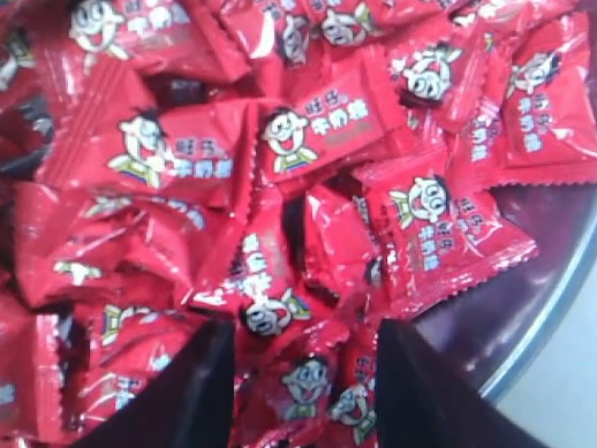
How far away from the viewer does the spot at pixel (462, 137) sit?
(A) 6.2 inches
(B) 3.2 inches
A
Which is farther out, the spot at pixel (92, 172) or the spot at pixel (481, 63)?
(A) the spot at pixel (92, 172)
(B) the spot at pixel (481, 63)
B
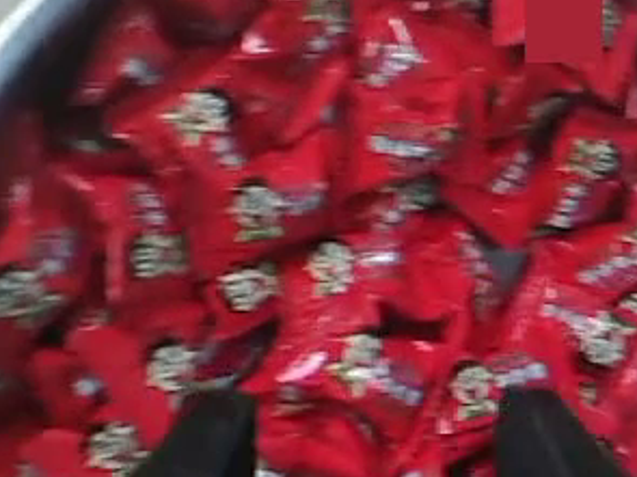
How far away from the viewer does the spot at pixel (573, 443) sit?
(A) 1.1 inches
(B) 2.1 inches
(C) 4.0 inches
C
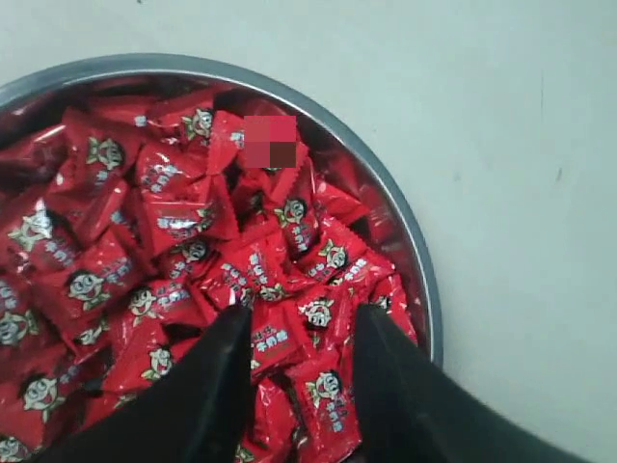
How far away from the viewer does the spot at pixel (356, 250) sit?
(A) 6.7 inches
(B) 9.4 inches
B
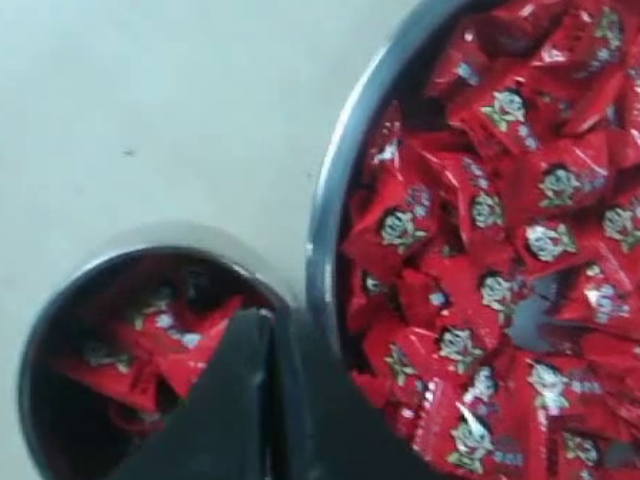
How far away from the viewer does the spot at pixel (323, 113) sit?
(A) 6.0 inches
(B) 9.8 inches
B
